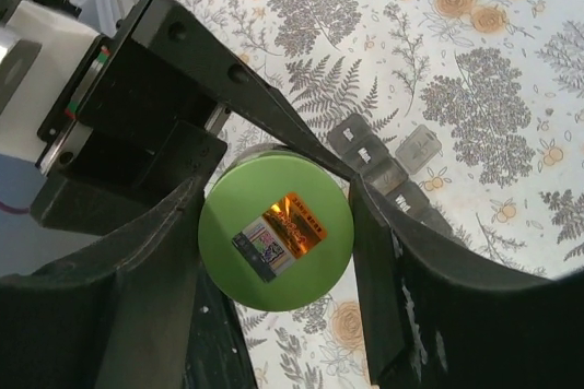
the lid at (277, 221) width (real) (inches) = 1.9
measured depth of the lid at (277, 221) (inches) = 5.2
